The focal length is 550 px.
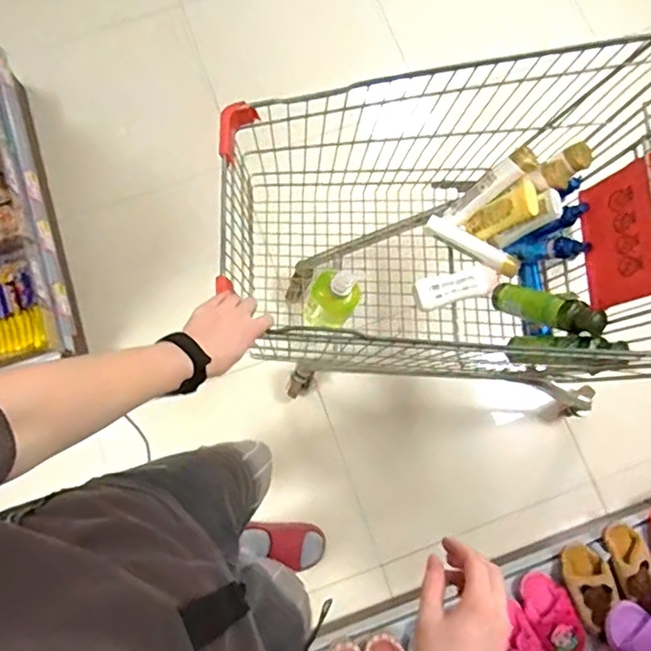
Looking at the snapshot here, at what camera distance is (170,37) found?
1660 millimetres

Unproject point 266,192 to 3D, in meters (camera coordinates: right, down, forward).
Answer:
(-0.114, -0.256, 1.049)

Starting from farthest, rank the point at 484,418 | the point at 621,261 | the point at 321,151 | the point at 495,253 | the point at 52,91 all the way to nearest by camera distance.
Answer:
the point at 52,91 > the point at 484,418 > the point at 495,253 > the point at 321,151 > the point at 621,261

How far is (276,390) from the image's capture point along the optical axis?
1.431 meters

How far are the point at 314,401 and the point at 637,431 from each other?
0.813 metres

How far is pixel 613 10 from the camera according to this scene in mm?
1537

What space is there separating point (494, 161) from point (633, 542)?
841mm

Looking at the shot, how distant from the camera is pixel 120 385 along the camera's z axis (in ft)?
1.581

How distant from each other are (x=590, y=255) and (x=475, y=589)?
0.648m

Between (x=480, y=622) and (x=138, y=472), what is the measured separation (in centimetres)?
43.6

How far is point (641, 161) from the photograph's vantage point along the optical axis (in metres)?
0.833

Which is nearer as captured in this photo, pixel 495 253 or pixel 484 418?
pixel 495 253

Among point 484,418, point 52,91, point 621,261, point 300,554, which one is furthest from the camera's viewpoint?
point 52,91

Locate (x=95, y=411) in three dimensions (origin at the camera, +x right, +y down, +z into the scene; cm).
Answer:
(-19.6, 7.3, 46.5)

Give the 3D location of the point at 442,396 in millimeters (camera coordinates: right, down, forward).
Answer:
(307, 187, 1435)

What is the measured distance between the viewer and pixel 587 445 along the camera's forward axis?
1.367 m

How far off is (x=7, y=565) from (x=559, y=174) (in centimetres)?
93.8

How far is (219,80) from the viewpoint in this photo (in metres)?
1.714

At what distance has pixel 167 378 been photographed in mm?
544

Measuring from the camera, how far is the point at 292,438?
143.1cm

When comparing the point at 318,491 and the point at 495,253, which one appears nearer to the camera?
the point at 495,253

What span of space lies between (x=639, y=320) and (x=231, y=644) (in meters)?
0.725

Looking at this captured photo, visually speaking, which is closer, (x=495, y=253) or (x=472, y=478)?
(x=495, y=253)
